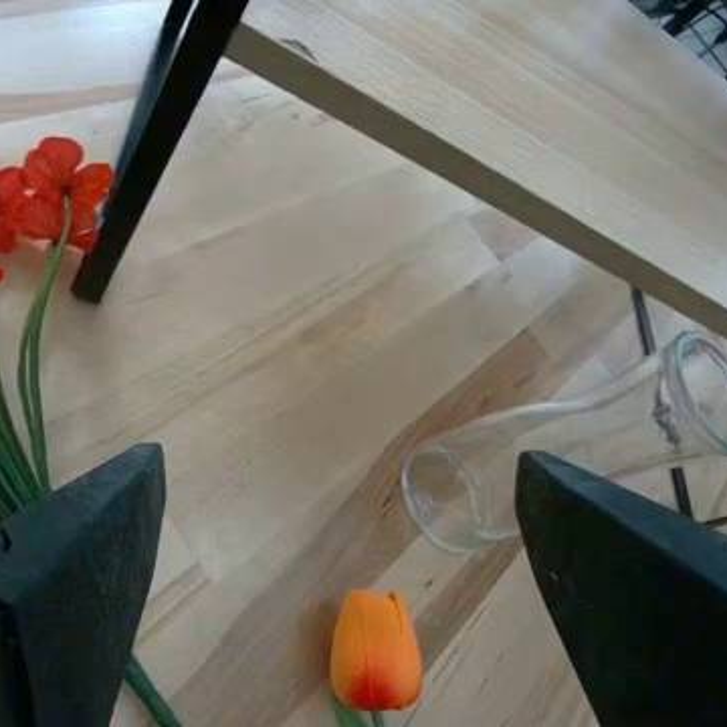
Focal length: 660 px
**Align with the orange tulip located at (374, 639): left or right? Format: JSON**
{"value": "right"}

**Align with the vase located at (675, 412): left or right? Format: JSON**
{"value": "right"}

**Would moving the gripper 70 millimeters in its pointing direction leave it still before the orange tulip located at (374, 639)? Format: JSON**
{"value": true}

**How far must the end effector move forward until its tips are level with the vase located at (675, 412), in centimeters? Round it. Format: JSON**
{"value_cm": 12}

